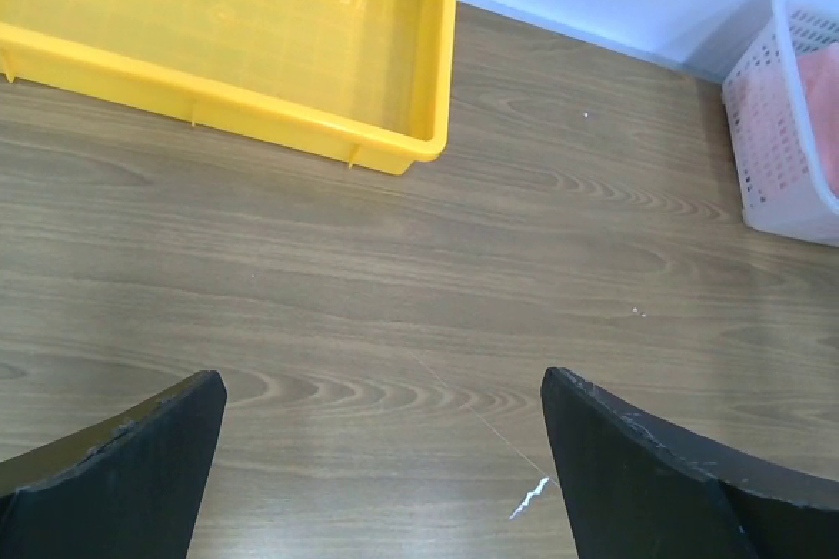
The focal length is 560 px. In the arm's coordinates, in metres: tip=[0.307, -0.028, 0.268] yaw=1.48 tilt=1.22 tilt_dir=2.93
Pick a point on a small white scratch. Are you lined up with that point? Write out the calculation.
Small white scratch: pixel (539, 491)
Where the gripper would land if lowered straight down: (274, 458)
Gap right in the picture ~ 0.206 m
Gap up in the picture ~ -0.022 m
Picture right, in the arm's axes = (cos(yaw), sin(yaw)) = (cos(1.48), sin(1.48)) = (0.091, 0.996)
Picture up, in the arm's axes = (-sin(yaw), cos(yaw)) = (-0.996, 0.091)
Move = gap right * picture right + gap up * picture up = 0.206 * (0.091, 0.996) + (-0.022) * (-0.996, 0.091) = (0.041, 0.203) m
Goal = tip + move = (0.307, -0.028) + (0.041, 0.203) = (0.348, 0.175) m
Length of the move = sqrt(0.041**2 + 0.203**2) = 0.207 m
Lined up (within 0.02 m)? 0.207 >= 0.02, so no
